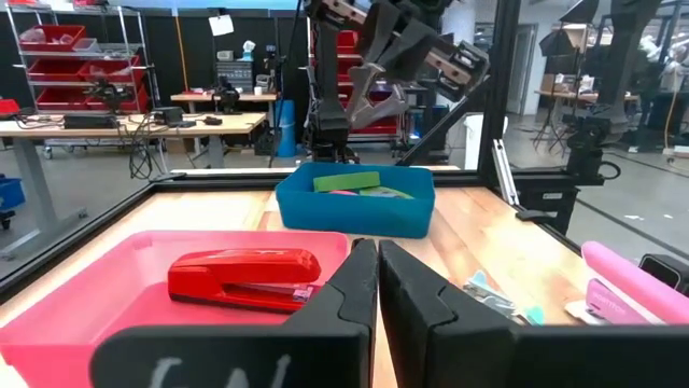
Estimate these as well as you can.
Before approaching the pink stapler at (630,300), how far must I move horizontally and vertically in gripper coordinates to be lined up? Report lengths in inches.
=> 9.5 inches to the right, then 5.3 inches down
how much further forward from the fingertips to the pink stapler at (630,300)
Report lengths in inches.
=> 6.4 inches
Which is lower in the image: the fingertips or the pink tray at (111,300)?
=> The pink tray at (111,300)
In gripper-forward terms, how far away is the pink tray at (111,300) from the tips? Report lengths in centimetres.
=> 20.2 centimetres
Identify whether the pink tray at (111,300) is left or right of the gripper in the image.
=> Left
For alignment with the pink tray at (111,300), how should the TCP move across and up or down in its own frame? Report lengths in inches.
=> 10.0 inches to the left, then 6.6 inches down
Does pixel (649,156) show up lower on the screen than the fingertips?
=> No
